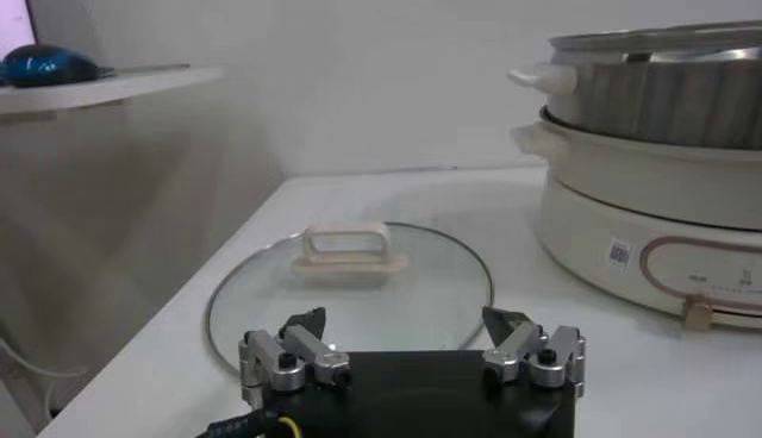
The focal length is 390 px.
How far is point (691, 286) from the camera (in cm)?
29.5
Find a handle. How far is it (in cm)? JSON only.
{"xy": [551, 77], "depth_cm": 33.7}
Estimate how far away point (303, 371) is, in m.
0.151
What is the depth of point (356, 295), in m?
0.387
